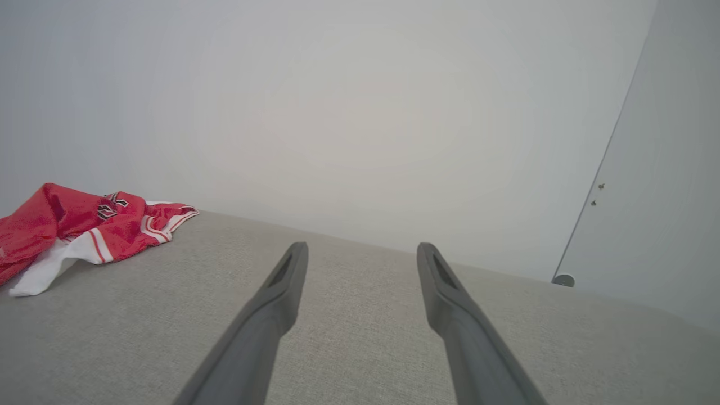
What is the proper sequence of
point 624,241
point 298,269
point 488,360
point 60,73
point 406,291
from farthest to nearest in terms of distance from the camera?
point 60,73, point 624,241, point 406,291, point 298,269, point 488,360

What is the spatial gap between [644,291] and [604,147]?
0.376 metres

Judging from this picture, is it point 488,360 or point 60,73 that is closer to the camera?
point 488,360

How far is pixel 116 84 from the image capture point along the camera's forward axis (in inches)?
27.38

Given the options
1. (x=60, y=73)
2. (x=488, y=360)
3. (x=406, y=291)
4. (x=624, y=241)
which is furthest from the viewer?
(x=60, y=73)

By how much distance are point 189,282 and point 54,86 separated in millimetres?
886

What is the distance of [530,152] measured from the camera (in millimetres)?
531

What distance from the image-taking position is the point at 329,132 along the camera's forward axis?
0.615m

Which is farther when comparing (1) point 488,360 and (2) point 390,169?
(2) point 390,169

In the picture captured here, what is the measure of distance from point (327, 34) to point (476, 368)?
2.014 feet

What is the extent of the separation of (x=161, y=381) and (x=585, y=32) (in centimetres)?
72.5

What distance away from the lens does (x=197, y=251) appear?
0.416m

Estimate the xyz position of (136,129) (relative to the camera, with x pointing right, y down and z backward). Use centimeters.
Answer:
(-60.0, -19.5, -72.4)

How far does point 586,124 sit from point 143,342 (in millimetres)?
717

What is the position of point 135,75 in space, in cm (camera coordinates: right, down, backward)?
(-56.5, -31.8, -67.2)

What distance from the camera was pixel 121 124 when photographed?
72.9 cm

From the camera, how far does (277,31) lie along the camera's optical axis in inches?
22.08

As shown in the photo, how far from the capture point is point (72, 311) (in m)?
0.291

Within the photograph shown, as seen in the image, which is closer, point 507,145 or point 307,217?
point 507,145

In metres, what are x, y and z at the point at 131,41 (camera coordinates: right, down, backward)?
(-0.551, -0.386, -0.638)

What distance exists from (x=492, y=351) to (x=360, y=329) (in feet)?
0.829

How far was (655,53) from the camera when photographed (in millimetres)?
443

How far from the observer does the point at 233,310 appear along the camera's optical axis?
0.307 m
